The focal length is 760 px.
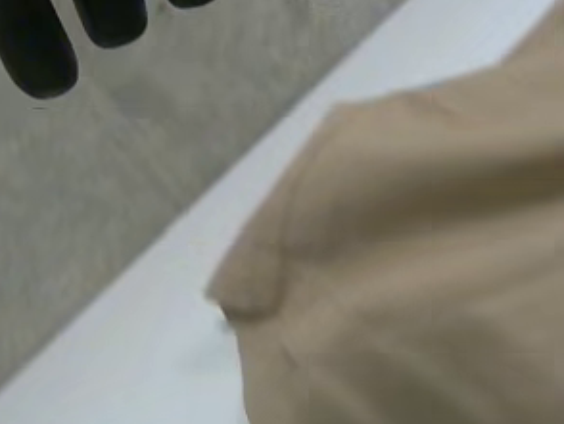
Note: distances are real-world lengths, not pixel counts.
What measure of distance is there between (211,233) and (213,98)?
0.158m

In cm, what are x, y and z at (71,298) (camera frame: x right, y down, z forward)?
(-18.3, 7.5, 66.4)

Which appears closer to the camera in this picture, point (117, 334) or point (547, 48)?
point (547, 48)

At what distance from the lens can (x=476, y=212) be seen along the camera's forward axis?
14.53 inches

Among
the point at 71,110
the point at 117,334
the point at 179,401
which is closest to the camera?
the point at 179,401

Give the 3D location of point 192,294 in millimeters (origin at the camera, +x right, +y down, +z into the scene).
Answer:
(-63, 58, 536)

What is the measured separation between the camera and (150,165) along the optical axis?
68.6cm

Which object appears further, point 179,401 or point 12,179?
point 12,179

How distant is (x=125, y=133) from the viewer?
2.211ft

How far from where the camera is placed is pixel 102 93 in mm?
662

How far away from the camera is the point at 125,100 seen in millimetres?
672

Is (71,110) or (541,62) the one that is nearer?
(541,62)

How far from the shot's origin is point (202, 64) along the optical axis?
0.701 m

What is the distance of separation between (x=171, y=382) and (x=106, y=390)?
73mm

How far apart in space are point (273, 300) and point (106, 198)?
0.980 ft

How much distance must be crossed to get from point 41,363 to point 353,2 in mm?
457

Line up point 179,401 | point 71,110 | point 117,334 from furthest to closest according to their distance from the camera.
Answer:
1. point 71,110
2. point 117,334
3. point 179,401

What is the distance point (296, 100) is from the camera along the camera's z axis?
74.6cm

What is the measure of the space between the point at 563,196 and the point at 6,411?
447 mm

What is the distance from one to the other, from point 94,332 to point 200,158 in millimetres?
194

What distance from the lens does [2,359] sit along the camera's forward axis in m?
0.641

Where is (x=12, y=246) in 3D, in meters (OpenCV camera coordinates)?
(-0.225, 0.029, 0.639)

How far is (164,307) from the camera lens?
549 mm
